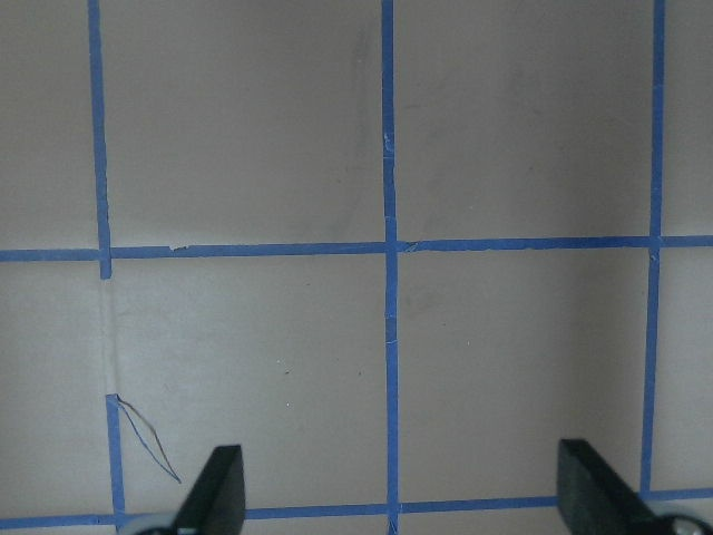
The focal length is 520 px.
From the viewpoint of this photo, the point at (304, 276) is 45.2 cm away.
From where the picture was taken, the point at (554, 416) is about 47.4 cm away.
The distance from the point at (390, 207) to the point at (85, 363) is 29.8 cm.
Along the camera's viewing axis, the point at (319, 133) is 44.2 cm out.
